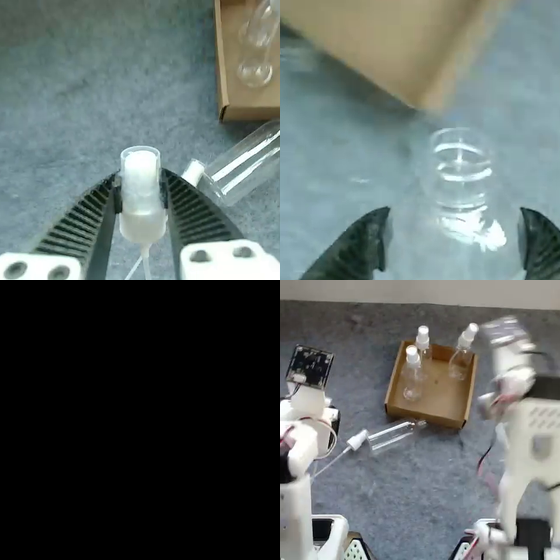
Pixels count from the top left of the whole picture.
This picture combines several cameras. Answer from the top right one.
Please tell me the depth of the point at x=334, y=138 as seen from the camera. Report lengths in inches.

10.4in, roughly.

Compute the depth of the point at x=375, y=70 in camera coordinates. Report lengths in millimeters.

Roughly 260mm.

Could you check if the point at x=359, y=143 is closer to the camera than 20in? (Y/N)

Y

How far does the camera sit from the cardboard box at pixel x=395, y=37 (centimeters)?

25.9cm from the camera.

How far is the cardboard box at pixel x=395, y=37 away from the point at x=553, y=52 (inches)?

Close to 4.2in.

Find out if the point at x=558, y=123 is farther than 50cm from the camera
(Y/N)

N

